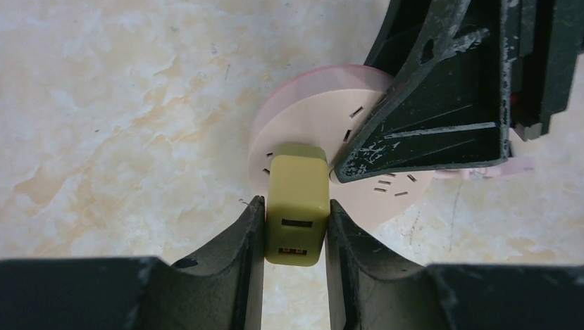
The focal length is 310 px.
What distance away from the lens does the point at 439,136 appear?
0.147 meters

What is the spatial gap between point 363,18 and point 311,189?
0.730ft

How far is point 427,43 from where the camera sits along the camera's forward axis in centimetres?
11.9

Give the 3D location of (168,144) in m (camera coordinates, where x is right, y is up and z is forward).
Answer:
(-0.108, 0.018, 0.268)

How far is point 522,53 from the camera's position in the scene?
0.367ft

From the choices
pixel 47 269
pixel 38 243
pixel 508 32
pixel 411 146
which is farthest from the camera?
pixel 38 243

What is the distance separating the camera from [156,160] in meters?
0.267

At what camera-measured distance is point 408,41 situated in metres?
0.145

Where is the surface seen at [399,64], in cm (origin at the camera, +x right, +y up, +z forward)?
(5.4, 5.1, 15.2)

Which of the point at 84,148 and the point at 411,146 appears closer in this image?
the point at 411,146

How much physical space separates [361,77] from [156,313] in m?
0.133

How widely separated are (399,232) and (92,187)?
0.276 metres

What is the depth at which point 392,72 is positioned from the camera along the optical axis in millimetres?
155

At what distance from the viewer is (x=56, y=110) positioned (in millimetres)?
261

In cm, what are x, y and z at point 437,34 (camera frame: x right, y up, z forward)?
(5.5, 4.9, 11.4)

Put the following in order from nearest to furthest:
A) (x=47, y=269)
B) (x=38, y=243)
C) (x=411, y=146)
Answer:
(x=47, y=269) → (x=411, y=146) → (x=38, y=243)

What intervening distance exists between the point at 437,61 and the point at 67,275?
133 millimetres

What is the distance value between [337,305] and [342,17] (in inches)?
10.41

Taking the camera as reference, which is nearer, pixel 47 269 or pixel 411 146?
pixel 47 269

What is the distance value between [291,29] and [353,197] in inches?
6.85

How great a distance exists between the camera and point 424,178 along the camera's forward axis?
182mm

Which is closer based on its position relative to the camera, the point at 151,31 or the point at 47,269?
the point at 47,269

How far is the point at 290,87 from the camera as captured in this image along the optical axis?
15.1 centimetres
